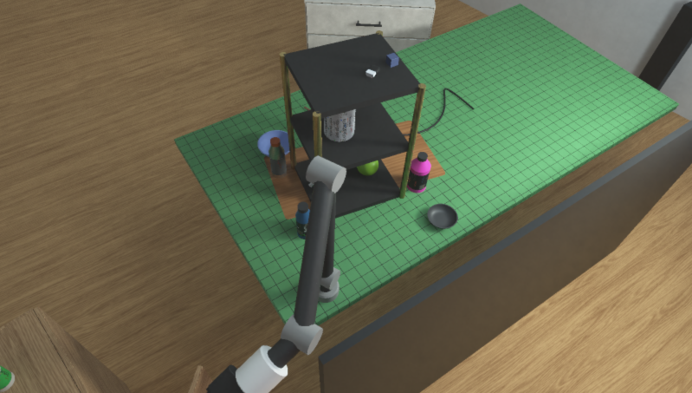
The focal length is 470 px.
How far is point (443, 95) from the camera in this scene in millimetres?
1788

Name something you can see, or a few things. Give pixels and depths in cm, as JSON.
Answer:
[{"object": "bottle", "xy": [277, 158], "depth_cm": 145.2}, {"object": "bowl", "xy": [443, 216], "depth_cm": 144.3}]

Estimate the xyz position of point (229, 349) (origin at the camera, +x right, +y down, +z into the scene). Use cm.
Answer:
(-49.7, 65.2, 203.0)

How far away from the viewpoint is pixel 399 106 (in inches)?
69.06

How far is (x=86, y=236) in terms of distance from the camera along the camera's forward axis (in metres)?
2.364

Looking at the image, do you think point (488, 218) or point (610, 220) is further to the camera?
point (610, 220)

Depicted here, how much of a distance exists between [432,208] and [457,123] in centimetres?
41.9

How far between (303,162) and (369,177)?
22.1 centimetres

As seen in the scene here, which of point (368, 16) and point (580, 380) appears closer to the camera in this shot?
point (580, 380)

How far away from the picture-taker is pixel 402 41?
234.9 cm

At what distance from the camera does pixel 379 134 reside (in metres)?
1.340

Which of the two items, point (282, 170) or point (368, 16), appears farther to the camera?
point (368, 16)

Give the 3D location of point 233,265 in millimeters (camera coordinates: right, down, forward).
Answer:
(-541, 329, 2282)

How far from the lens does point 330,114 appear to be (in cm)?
109.9

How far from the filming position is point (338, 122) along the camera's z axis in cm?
125.4

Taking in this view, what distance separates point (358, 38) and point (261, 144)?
1.695 ft

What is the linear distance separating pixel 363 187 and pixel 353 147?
21.3cm

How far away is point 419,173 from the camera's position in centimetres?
142.6
